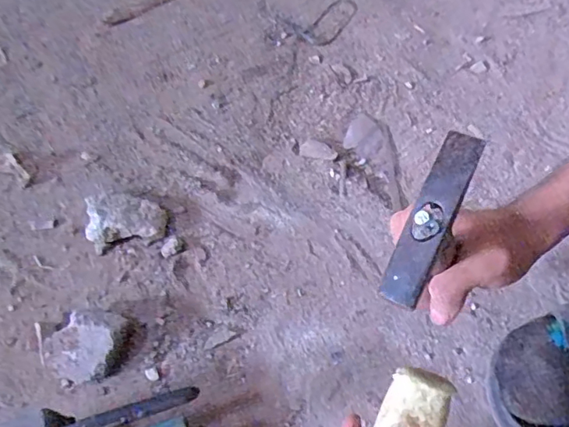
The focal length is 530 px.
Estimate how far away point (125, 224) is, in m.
0.54
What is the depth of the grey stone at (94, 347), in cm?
48.1
